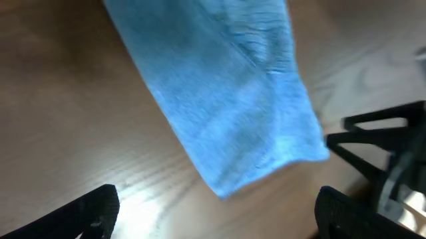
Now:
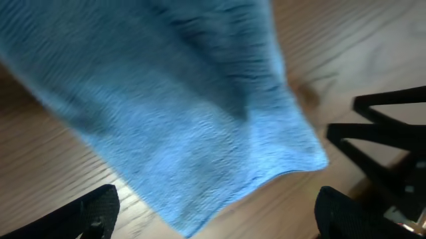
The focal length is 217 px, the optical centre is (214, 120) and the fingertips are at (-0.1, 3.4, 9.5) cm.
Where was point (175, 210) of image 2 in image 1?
[216, 172]
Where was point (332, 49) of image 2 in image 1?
[330, 67]
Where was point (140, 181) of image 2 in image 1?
[194, 145]
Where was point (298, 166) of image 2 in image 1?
[305, 156]
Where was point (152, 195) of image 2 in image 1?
[202, 157]
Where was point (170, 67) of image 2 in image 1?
[227, 60]
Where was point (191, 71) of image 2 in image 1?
[240, 64]
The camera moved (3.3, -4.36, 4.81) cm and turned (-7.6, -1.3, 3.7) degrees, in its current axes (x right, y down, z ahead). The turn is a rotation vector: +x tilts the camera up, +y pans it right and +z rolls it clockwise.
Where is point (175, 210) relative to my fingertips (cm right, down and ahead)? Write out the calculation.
Same point in image 1: (216, 172)
Lens distortion: small
Without the rotation = (216, 172) rotated by (7.6, 1.3, -3.7) degrees = (223, 142)
Disparity in y = 142 - 210 = -68 px
Pixels from centre = 142 - 120 = 22 px
Depth = (focal length · move down - pixels from centre · move ahead) / disparity = (217 · (-4.36) - 22 · 4.81) / (-68) = (-946.12 - 105.82) / (-68) = -1051.94 / (-68) = 15.5 cm
Right of the camera = (x - centre x) · depth / focal length = (175 - 214) · 15.5 / 217 = -2.8 cm
Down from the camera = (y - centre y) · depth / focal length = (210 - 120) · 15.5 / 217 = 6.4 cm
Offset = (right, down, depth) - fingertips = (-2.8, 6.4, 15.5) - (-0.1, 3.4, 9.5) = (-2.7, 3.0, 6.0) cm
Would the fingertips close on that exact spot? no
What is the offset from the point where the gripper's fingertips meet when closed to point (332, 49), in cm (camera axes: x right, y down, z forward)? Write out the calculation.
Same point in image 1: (330, 67)
Lens distortion: small
Without the rotation = (330, 67) rotated by (7.6, 1.3, -3.7) degrees = (337, 26)
Disparity in y = 26 - 49 = -23 px
Pixels from centre = 26 - 120 = -94 px
Depth = (focal length · move down - pixels from centre · move ahead) / disparity = (217 · (-4.36) - (-94) · 4.81) / (-23) = (-946.12 - (-452.14)) / (-23) = -493.98 / (-23) = 21.5 cm
Right of the camera = (x - centre x) · depth / focal length = (332 - 214) · 21.5 / 217 = 11.7 cm
Down from the camera = (y - centre y) · depth / focal length = (49 - 120) · 21.5 / 217 = -7.0 cm
Offset = (right, down, depth) - fingertips = (11.7, -7.0, 21.5) - (-0.1, 3.4, 9.5) = (11.8, -10.4, 12.0) cm
Would the fingertips close on that exact spot? no
